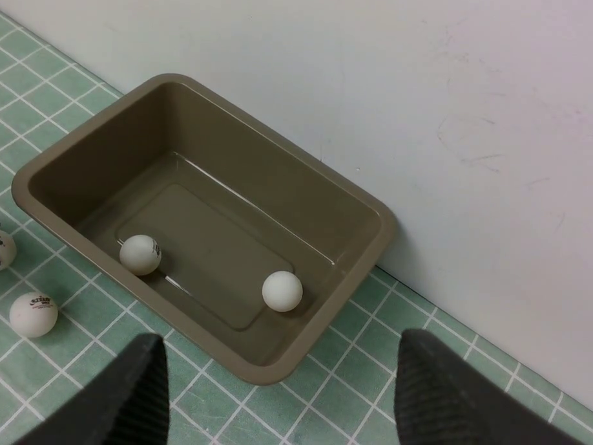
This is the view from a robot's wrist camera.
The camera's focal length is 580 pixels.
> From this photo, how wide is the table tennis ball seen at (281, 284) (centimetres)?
3.8 cm
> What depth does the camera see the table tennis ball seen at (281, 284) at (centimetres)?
56.7 cm
